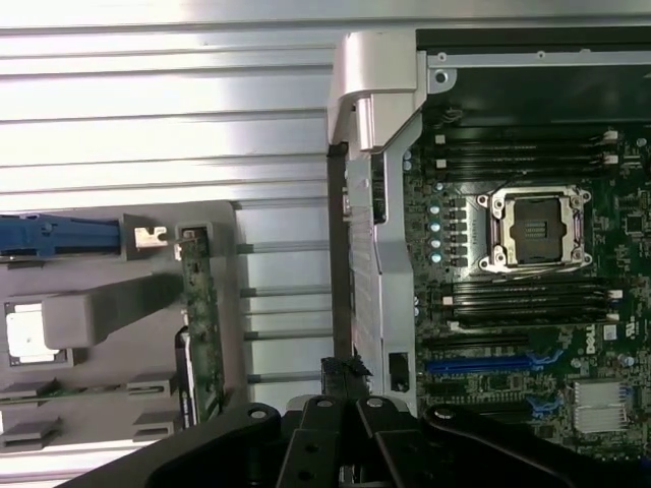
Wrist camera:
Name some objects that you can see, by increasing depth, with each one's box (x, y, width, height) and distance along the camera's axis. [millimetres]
blue plastic part: [0, 215, 121, 43]; 222 mm
green circuit board: [179, 229, 46, 193]; 299 mm
blue plastic part: [426, 351, 137, 23]; 345 mm
open computer chassis: [328, 27, 323, 432]; 347 mm
blue plastic part: [525, 395, 39, 24]; 349 mm
green circuit board: [404, 123, 247, 336]; 354 mm

